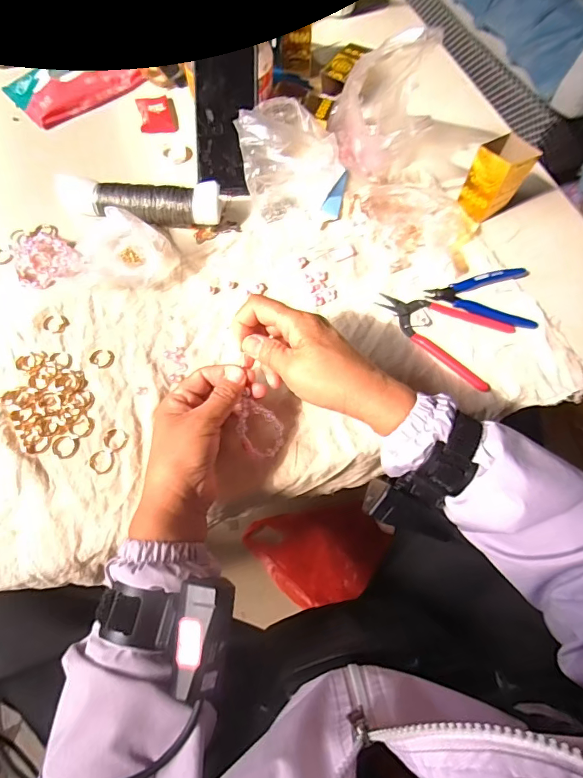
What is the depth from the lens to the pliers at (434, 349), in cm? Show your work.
Opposite edges: (380, 294), (489, 390)
Physical size across the line of sight ≈ 15.7 cm
Size in the image = sqrt((489 - 380)^2 + (390 - 294)^2) = 145 px
Focal length ≈ 430 px
Distance = focal length * physical size / size in the image = 430 * 15.7 / 145 = 46.6 cm
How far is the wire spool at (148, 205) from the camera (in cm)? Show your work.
Opposite edges: (59, 199), (223, 206)
Physical size across the line of sight ≈ 18.9 cm
Size in the image = sqrt((223 - 59)^2 + (206 - 199)^2) = 164 px
Distance = focal length * physical size / size in the image = 430 * 18.9 / 164 = 49.6 cm
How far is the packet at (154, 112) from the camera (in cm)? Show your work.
Opposite edges: (138, 110), (176, 111)
Physical size across the line of sight ≈ 5.1 cm
Size in the image = sqrt((176 - 138)^2 + (111 - 110)^2) = 38 px
Distance = focal length * physical size / size in the image = 430 * 5.1 / 38 = 57.7 cm
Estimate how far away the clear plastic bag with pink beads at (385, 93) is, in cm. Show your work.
Opposite edges: (411, 28), (365, 178)
Physical size across the line of sight ≈ 18.6 cm
Size in the image = sqrt((411 - 365)^2 + (178 - 28)^2) = 157 px
Distance = focal length * physical size / size in the image = 430 * 18.6 / 157 = 50.9 cm
